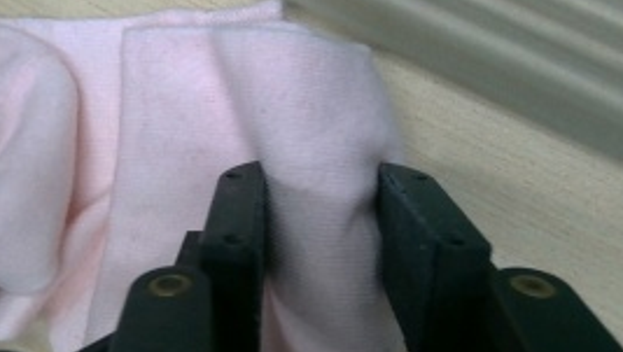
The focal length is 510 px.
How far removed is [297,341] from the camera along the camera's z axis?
0.09 metres

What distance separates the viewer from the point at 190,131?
97 mm

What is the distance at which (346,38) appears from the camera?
0.12 metres

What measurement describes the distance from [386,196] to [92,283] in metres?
0.07

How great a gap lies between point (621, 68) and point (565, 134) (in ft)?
0.06

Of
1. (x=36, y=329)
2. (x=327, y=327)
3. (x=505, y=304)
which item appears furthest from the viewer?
(x=36, y=329)

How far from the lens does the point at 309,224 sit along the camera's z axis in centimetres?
8.9

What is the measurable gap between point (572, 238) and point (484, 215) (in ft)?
0.06

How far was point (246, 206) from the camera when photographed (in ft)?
0.26

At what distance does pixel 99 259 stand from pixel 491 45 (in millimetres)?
97

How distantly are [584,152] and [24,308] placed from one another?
0.12 meters

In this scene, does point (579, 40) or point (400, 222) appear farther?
point (579, 40)

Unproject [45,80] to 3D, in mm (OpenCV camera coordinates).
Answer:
(-54, -19, 99)

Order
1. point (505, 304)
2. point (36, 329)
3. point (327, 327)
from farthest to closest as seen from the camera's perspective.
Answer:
1. point (36, 329)
2. point (327, 327)
3. point (505, 304)

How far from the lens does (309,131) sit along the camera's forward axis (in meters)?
0.09

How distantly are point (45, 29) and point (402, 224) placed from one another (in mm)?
96

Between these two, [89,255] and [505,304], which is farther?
[89,255]

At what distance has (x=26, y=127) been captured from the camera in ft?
0.32

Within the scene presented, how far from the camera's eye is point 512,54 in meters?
0.11

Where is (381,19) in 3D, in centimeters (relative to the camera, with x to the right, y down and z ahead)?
(1.6, -3.5, 11.6)

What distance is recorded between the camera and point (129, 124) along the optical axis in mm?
98

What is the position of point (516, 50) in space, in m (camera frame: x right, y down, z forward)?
(0.045, -0.028, 0.114)

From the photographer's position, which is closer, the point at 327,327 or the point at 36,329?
the point at 327,327
